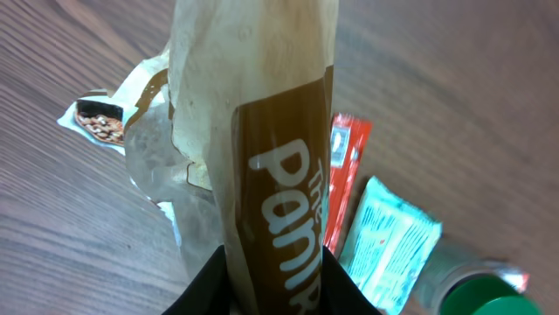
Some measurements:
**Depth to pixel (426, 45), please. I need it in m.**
0.230 m

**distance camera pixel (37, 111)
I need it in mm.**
217 mm

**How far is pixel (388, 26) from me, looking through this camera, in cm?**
22.4 cm

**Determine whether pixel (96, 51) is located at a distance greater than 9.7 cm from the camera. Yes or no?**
yes

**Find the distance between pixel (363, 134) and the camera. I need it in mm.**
244 mm

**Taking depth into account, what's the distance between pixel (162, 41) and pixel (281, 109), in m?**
0.192 m

